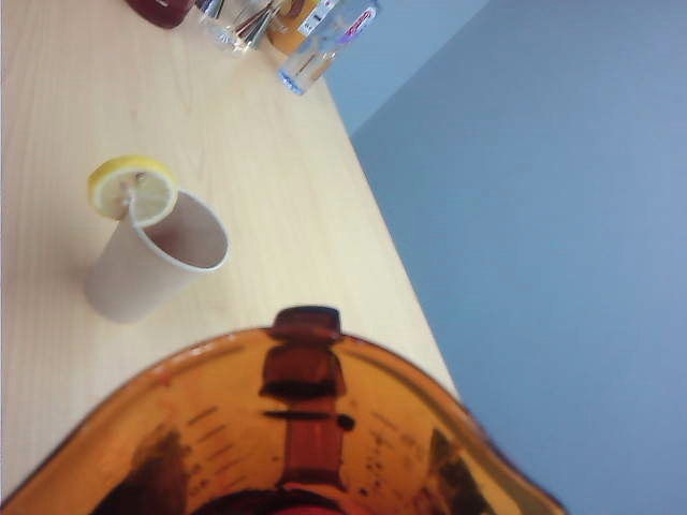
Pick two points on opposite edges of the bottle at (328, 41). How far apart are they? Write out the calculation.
True size ≈ 6.1 cm
Edge pixels: (315, 28), (340, 52)
Size in the image = √((340 - 315)² + (52 - 28)²) = 35 px
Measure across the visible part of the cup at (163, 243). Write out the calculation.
True size ≈ 10.9 cm
Edge pixels: (86, 294), (211, 212)
Size in the image = √((211 - 86)² + (294 - 212)²) = 149 px
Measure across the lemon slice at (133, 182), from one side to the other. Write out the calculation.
True size ≈ 4.1 cm
Edge pixels: (125, 215), (141, 156)
Size in the image = √((141 - 125)² + (215 - 156)²) = 61 px
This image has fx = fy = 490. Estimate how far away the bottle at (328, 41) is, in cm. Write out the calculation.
Distance = focal length · true size / size in the image = 490 · 6.1 / 35 = 85.4 cm
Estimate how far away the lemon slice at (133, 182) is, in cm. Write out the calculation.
Distance = focal length · true size / size in the image = 490 · 4.1 / 61 = 32.9 cm
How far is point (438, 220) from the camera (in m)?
2.119
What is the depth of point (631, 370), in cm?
142.5
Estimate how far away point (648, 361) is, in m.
1.408
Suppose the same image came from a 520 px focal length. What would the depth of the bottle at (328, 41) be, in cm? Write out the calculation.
Distance = focal length · true size / size in the image = 520 · 6.1 / 35 = 90.6 cm
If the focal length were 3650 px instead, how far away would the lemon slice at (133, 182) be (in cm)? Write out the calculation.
Distance = focal length · true size / size in the image = 3650 · 4.1 / 61 = 245.3 cm
